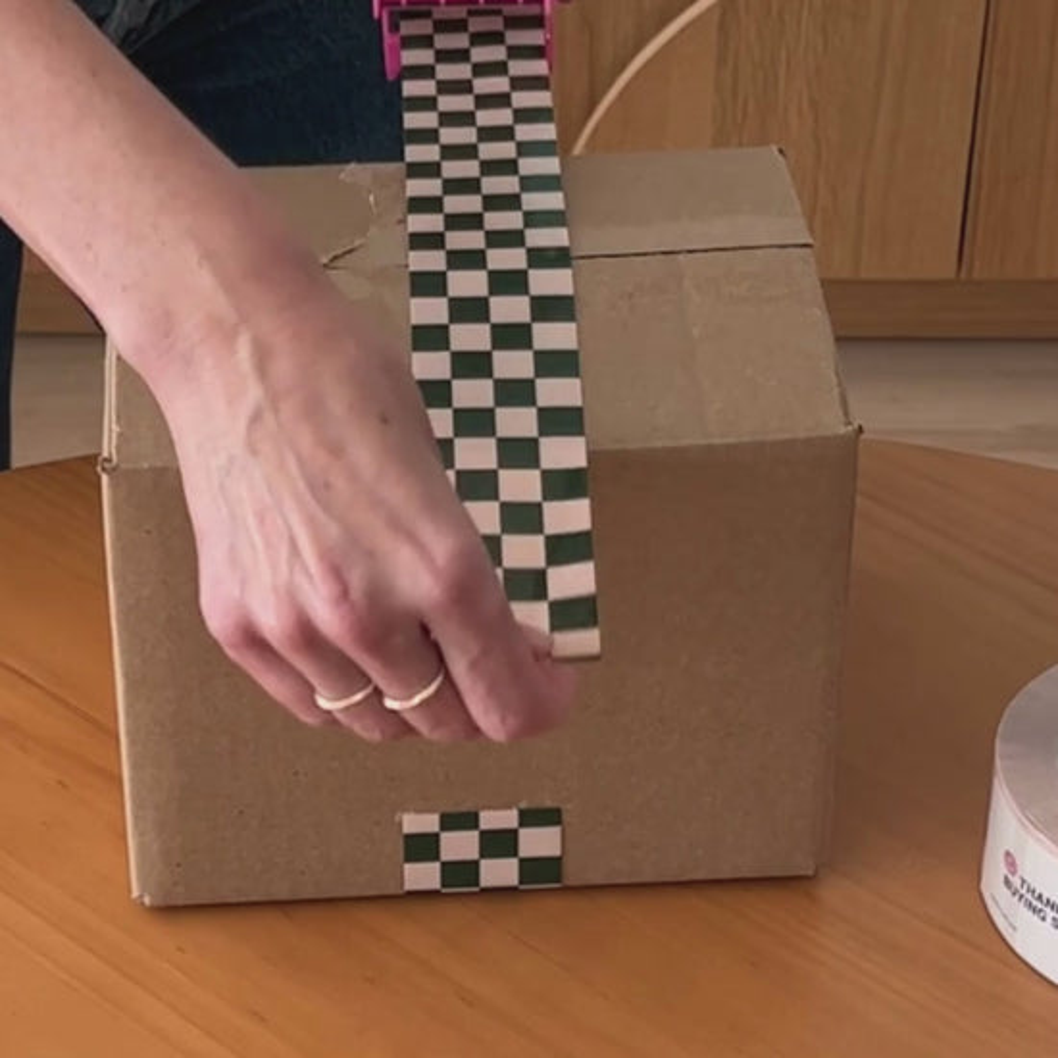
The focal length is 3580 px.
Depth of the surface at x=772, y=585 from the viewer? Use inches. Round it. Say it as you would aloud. forty-seven inches
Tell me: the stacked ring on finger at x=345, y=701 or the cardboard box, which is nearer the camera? the stacked ring on finger
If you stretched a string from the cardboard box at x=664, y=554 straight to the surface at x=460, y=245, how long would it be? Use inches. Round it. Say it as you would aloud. five inches
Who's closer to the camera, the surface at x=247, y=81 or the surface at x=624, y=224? the surface at x=624, y=224
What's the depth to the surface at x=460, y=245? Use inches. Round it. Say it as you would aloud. forty-seven inches
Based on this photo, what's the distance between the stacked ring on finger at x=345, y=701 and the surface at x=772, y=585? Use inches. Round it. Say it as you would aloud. nine inches
